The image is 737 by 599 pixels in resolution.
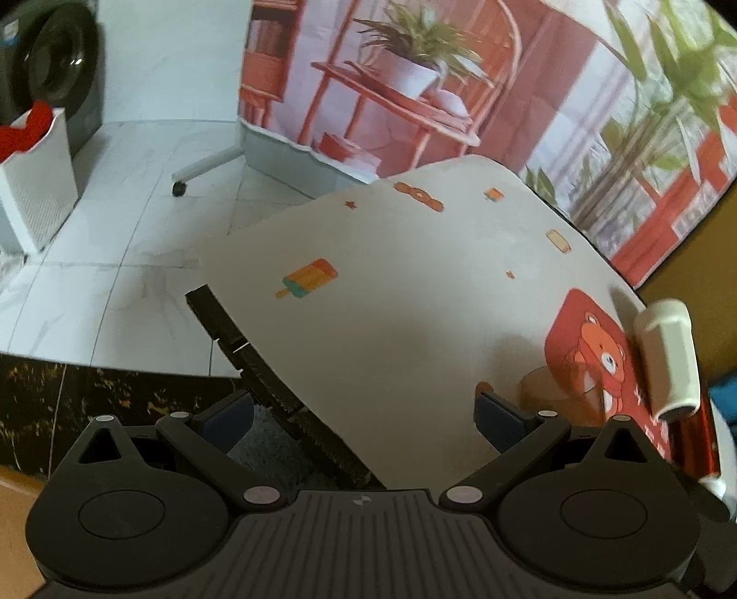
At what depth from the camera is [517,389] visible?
0.852 feet

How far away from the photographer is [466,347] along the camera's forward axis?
0.269 meters

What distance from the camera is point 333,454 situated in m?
0.192

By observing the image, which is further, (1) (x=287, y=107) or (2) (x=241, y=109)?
(2) (x=241, y=109)

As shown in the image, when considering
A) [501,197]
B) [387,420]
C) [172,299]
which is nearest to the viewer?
[387,420]

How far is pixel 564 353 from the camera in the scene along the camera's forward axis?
0.303 metres

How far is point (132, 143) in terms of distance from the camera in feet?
3.356

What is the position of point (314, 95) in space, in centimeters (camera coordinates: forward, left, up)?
(76.0, 13.1, 56.8)

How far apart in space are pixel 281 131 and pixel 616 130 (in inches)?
33.91

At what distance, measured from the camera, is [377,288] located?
0.898 feet

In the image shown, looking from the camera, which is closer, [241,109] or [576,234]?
[576,234]

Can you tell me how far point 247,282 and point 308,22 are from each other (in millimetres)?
788

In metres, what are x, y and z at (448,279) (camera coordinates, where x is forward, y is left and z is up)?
(0.307, -0.076, 0.030)

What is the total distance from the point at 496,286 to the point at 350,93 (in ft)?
2.175

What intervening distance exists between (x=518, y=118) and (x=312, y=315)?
0.625 m

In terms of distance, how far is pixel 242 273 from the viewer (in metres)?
0.242

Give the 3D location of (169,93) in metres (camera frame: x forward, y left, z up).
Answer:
(1.052, 0.825, 0.924)

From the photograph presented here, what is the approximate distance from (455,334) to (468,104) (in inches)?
22.97

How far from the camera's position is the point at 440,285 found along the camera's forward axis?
298 millimetres

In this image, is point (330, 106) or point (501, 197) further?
point (330, 106)

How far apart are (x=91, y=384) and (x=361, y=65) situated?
938 millimetres

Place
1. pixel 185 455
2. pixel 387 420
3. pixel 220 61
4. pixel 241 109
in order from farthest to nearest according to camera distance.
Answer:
pixel 220 61 > pixel 241 109 > pixel 387 420 > pixel 185 455

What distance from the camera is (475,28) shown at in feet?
1.567
